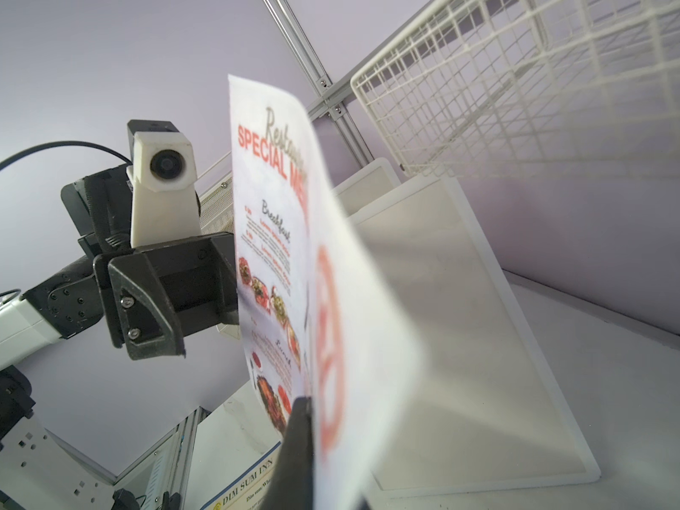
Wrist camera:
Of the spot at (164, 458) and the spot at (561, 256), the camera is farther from the spot at (164, 458).
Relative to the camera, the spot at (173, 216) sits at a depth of 20.4 cm.
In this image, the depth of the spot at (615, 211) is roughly 32.3 cm.
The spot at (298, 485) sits 6.1 cm from the camera.
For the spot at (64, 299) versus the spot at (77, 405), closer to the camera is the spot at (64, 299).
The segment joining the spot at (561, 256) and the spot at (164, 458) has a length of 90.4 cm.
